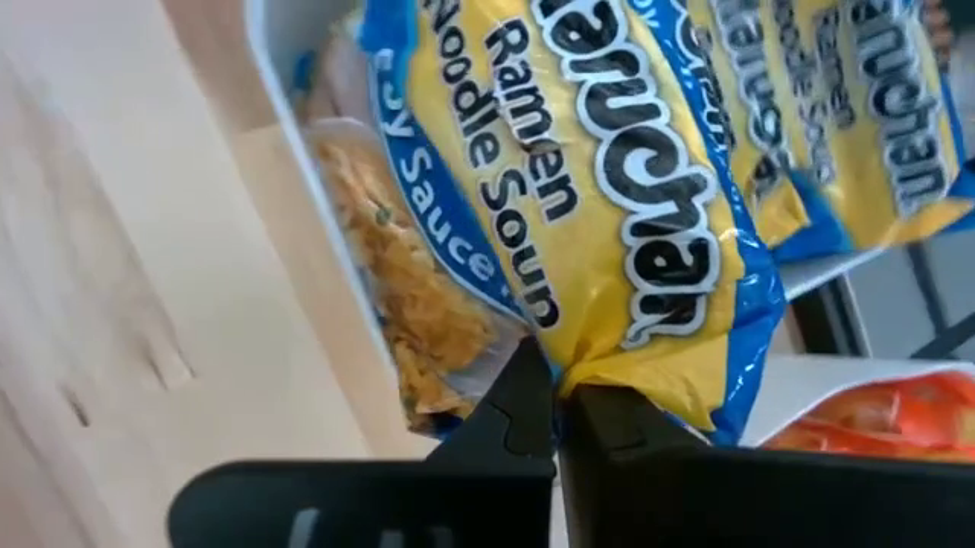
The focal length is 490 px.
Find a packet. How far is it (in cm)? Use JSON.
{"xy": [540, 92], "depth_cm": 8.6}
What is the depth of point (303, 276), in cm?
19.5
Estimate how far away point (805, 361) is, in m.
0.237
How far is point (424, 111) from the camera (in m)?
0.096
